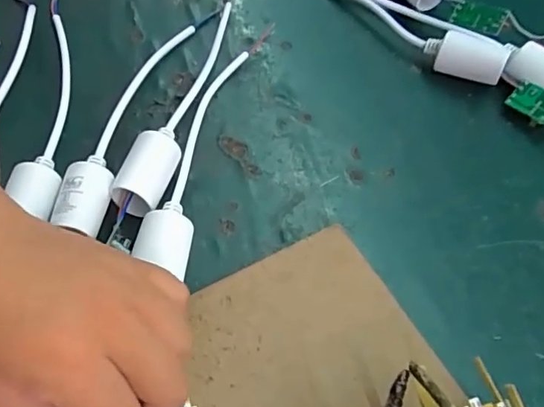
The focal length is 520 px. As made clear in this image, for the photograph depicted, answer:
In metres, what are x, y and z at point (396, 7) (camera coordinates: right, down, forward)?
(0.090, -0.144, 0.397)

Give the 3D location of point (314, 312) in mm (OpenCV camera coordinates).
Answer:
(22, 58, 276)

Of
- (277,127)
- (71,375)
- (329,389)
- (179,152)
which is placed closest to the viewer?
(71,375)

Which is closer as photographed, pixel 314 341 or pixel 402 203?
pixel 314 341

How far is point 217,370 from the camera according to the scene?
25.5cm

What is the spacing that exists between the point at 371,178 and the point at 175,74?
0.147 metres

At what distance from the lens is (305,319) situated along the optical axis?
27.4 cm

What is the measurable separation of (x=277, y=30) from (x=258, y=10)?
1.06 inches

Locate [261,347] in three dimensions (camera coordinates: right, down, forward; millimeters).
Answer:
(-5, 73, 263)

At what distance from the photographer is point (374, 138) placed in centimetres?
34.5

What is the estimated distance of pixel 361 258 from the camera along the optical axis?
0.964ft

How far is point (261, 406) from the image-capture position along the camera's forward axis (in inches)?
9.84

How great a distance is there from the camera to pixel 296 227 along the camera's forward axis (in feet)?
0.996

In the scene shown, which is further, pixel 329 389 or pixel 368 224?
pixel 368 224

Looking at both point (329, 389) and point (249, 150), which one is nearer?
point (329, 389)

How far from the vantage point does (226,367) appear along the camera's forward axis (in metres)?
0.256

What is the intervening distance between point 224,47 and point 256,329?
204 mm

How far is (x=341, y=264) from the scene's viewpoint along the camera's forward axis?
29.1 cm

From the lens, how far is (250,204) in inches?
12.11

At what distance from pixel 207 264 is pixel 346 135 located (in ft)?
0.418

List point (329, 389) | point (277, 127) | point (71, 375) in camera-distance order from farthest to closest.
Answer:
point (277, 127)
point (329, 389)
point (71, 375)

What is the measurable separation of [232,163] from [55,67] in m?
0.147

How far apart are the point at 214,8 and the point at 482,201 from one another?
22.8 cm
